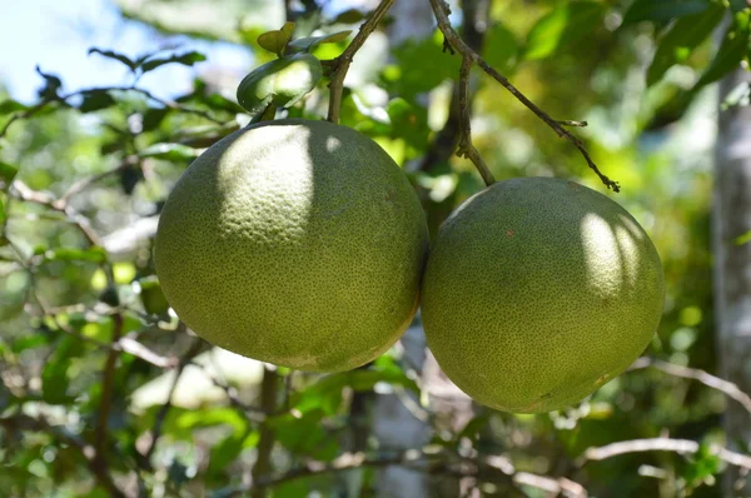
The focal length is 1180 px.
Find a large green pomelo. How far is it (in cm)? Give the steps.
Location: (293, 247)
Opposite edges: (160, 219), (421, 272)
Apparent size = sqrt((421 - 160)^2 + (272 - 219)^2) = 266 px
Real size: about 15.5 cm
Depth = focal length * real size / apparent size = 1180 * 15.5 / 266 = 68.8 cm
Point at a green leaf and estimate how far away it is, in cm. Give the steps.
Location: (279, 83)
Opposite edges: (238, 100), (319, 65)
Apparent size = sqrt((319 - 238)^2 + (100 - 65)^2) = 88 px
Real size: about 5.3 cm
Depth = focal length * real size / apparent size = 1180 * 5.3 / 88 = 71.1 cm
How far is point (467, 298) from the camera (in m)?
0.707
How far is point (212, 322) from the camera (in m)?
0.697
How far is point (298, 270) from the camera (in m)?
0.675
